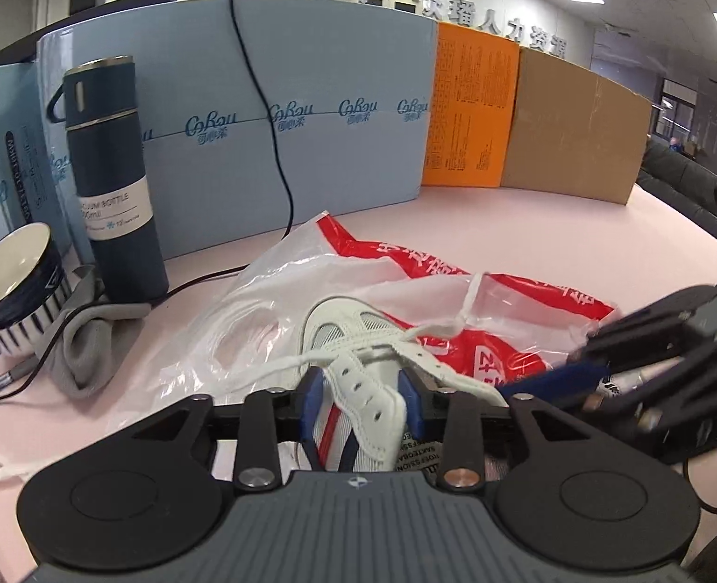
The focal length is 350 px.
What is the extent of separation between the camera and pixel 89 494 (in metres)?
0.042

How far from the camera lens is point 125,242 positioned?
0.244 metres

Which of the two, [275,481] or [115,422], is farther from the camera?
[115,422]

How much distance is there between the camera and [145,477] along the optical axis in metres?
0.052

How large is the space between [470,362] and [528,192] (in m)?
0.522

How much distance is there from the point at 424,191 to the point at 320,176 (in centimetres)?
21.9

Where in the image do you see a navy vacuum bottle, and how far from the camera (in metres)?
[110, 183], 0.212 metres

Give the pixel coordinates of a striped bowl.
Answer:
(21,282)

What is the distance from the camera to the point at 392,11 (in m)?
0.325

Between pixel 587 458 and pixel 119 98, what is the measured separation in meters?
0.317

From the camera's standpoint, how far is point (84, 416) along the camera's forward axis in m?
0.186

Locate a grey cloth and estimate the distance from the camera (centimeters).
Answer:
(87,333), 19.2 centimeters

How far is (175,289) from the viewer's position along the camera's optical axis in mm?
311

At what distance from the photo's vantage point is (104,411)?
19.4cm

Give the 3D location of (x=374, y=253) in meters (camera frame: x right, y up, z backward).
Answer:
(0.016, 0.037, -0.338)

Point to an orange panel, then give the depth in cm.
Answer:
(470, 109), 51.2 cm

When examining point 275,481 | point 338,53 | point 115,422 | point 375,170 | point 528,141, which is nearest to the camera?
point 275,481

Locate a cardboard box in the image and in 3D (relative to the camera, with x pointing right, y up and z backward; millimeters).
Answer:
(577, 132), at (445, 322, -555)

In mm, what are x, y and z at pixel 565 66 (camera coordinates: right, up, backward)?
(393, 425, -473)

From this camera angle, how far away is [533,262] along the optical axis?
400mm

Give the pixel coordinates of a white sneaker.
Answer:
(358, 356)

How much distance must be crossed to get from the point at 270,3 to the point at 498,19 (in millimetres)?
5017

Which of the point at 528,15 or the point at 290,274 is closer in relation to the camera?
the point at 290,274
